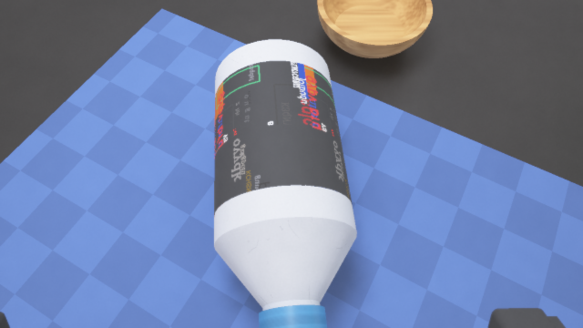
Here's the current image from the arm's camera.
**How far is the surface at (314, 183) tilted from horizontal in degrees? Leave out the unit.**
24

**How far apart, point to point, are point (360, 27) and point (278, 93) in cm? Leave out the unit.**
14.4

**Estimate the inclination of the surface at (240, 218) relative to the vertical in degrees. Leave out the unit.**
56

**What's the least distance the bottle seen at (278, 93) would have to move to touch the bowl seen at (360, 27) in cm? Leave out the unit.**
4.3

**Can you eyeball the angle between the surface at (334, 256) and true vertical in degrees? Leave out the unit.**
26

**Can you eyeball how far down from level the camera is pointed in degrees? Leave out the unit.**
61

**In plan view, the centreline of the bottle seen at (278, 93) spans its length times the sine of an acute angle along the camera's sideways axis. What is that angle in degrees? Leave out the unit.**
6

